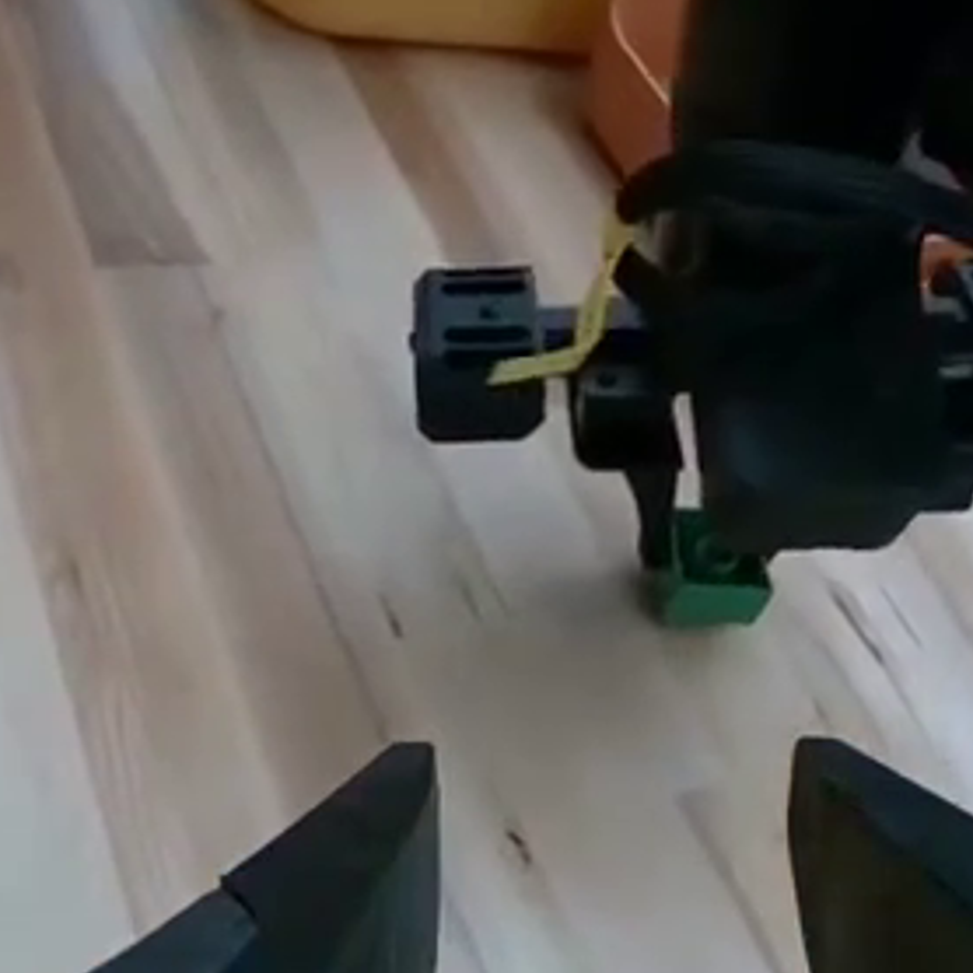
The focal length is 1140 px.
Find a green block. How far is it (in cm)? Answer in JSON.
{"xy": [708, 589], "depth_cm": 35.7}
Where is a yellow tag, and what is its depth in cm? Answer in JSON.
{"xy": [530, 369], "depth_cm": 28.4}
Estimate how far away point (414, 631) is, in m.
0.340
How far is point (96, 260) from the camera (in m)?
0.386
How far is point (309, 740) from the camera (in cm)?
30.9
